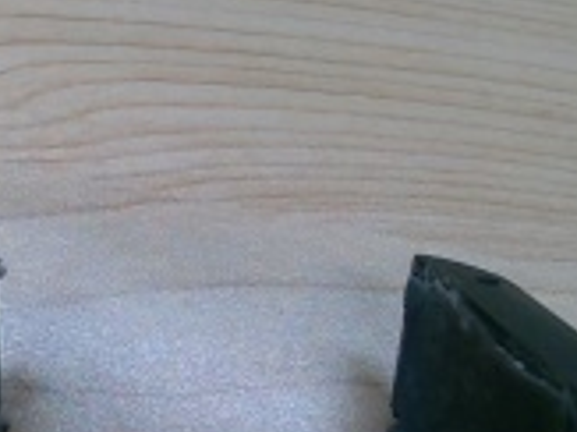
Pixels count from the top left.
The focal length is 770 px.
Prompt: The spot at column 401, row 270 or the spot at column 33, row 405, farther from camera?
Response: the spot at column 401, row 270

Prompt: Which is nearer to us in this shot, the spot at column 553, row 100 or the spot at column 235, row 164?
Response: the spot at column 235, row 164

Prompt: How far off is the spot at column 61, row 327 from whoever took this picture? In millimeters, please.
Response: 108 millimetres

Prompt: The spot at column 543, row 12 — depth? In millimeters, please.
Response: 164 millimetres

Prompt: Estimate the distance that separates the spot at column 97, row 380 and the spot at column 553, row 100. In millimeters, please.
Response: 97 millimetres

